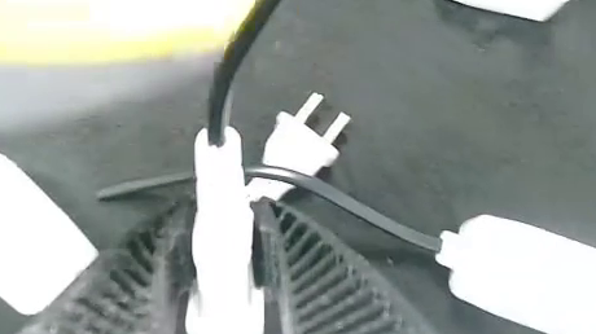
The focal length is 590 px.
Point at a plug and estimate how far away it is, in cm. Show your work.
Pixel: (527, 275)
Edge pixels: (514, 321), (546, 230)
Size in the image = √((546 − 514)² + (321 − 230)²) = 96 px
Actual size ≈ 3.1 cm
Depth = focal length × actual size ÷ size in the image = 590 × 3.1 ÷ 96 = 19.1 cm
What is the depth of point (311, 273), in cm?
10.4
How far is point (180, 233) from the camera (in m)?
0.11
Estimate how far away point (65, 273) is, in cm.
18.8
